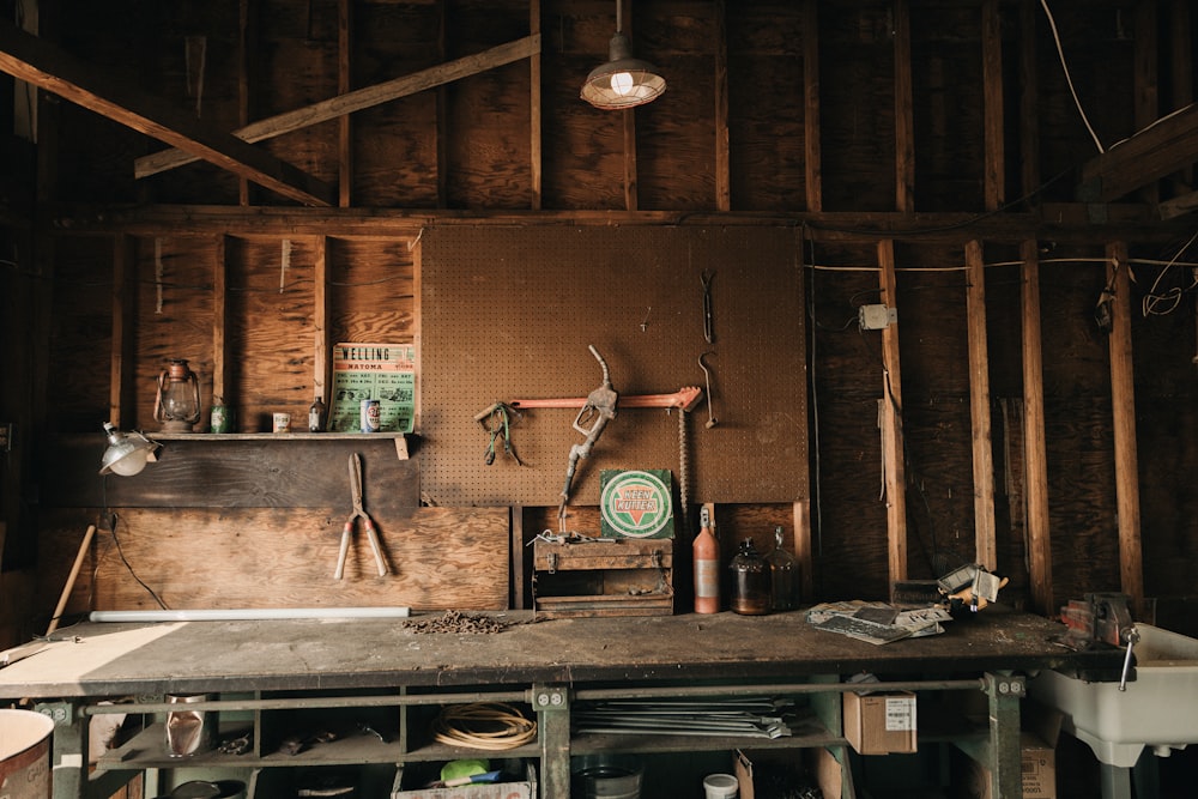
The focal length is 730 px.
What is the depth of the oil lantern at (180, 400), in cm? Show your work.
Edge pixels: (177, 359), (177, 433)
Actual span ~ 30.3 cm
Span in pixels = 433 - 359 = 74 px
Distance from the camera = focal length * actual span / span in pixels = 730 * 30.3 / 74 = 298.9 cm
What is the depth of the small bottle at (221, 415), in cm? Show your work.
Edge pixels: (220, 397), (220, 433)
Actual span ~ 15.2 cm
Span in pixels = 433 - 397 = 36 px
Distance from the camera = focal length * actual span / span in pixels = 730 * 15.2 / 36 = 308.2 cm
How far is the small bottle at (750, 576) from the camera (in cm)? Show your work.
Edge pixels: (749, 537), (752, 616)
Actual span ~ 31.6 cm
Span in pixels = sqrt((752 - 749)**2 + (616 - 537)**2) = 79 px
Distance from the camera = focal length * actual span / span in pixels = 730 * 31.6 / 79 = 292.0 cm
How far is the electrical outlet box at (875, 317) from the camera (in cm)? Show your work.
Edge pixels: (858, 317), (897, 317)
Actual span ~ 17.2 cm
Span in pixels = 897 - 858 = 39 px
Distance from the camera = focal length * actual span / span in pixels = 730 * 17.2 / 39 = 321.9 cm
